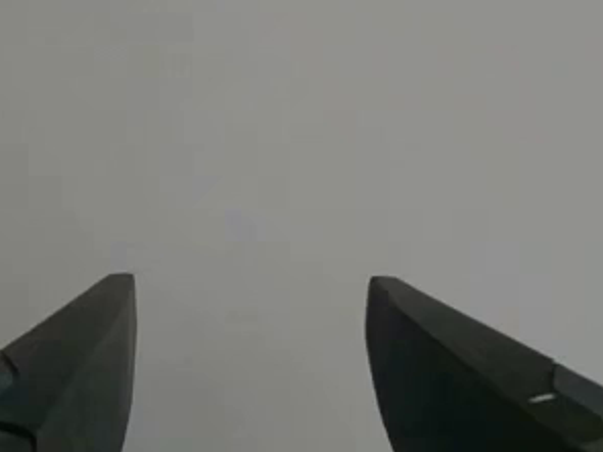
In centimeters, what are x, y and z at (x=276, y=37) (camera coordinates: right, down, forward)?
(-0.9, -6.5, 22.7)

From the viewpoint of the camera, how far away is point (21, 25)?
7.82 inches

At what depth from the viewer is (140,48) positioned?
210mm

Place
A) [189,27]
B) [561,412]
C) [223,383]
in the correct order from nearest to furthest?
[561,412], [223,383], [189,27]

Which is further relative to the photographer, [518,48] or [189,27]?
[518,48]

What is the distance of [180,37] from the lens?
0.708 feet

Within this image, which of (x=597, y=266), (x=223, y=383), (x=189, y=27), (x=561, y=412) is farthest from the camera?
(x=597, y=266)

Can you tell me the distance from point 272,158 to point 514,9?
118 millimetres

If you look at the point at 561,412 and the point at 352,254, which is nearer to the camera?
the point at 561,412

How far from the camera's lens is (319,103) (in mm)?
227

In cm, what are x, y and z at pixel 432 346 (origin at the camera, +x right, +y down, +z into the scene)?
(1.6, 1.5, 8.7)

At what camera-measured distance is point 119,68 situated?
207mm

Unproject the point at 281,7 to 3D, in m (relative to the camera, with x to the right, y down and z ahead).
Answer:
(-0.008, -0.077, 0.231)

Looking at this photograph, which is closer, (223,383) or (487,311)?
(223,383)

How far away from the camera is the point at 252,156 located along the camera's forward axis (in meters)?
0.215

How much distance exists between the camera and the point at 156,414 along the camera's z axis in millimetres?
189

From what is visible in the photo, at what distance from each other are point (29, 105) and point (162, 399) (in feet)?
0.323

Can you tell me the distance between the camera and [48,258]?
187 mm

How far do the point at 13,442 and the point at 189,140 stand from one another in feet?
0.533

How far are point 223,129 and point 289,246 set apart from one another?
0.142 ft

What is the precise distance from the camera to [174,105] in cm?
21.0

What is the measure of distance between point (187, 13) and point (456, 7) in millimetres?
103

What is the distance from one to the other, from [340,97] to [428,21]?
4.9 cm
